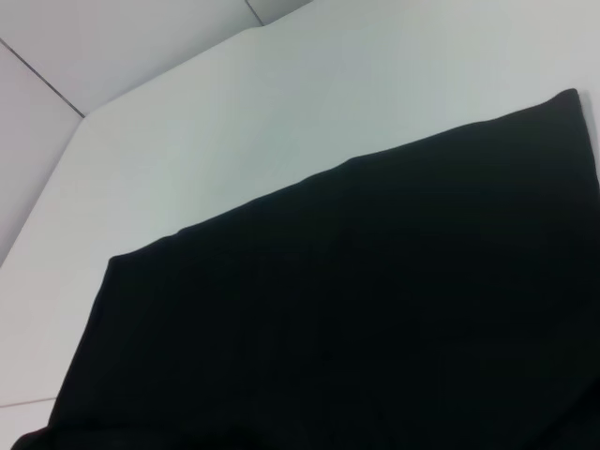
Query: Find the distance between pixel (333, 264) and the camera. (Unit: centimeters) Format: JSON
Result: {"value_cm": 47.0}
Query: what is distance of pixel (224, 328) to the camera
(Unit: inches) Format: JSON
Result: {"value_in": 19.6}
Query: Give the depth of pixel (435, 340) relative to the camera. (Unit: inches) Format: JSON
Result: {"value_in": 14.8}
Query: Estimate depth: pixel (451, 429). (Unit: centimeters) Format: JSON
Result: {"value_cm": 33.5}
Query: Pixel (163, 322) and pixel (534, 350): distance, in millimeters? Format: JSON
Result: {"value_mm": 347}
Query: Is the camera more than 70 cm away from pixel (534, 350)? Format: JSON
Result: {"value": false}
